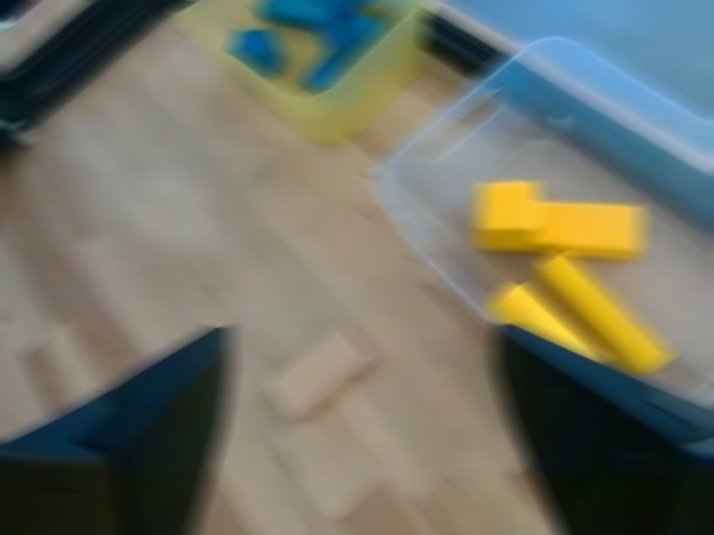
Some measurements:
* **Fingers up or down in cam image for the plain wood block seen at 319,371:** down
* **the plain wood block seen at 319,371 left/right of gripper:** left
